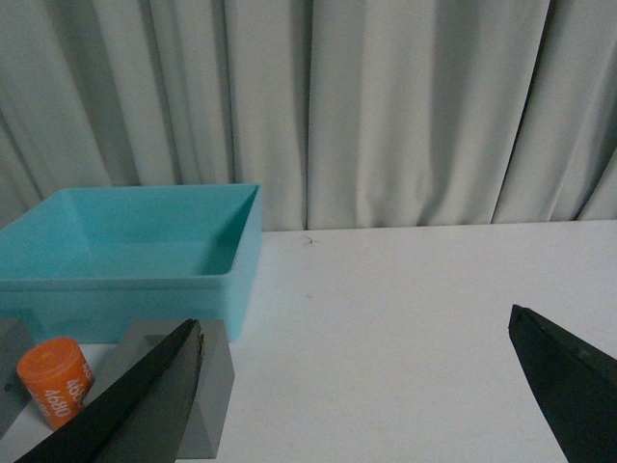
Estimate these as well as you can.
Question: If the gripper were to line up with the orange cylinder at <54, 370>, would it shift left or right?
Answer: Left.

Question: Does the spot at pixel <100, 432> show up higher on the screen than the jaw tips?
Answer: No.

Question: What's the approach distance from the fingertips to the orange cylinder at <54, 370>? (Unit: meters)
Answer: 0.143 meters.

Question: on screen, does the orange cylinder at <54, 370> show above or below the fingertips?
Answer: Below.

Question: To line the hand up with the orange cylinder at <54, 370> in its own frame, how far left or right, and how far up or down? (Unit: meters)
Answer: 0.222 meters left, 0.188 meters down.

